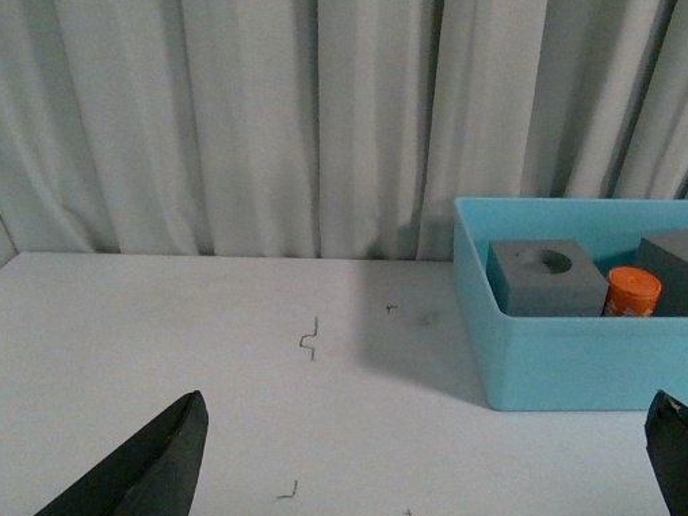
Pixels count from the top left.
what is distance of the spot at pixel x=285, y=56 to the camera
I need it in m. Estimated at 0.553 m.
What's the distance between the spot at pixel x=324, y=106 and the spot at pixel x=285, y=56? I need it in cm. I'd say 6.2 cm.
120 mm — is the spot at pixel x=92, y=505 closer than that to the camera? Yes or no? yes
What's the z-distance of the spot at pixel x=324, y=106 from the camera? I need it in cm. It's 57.3 cm away.
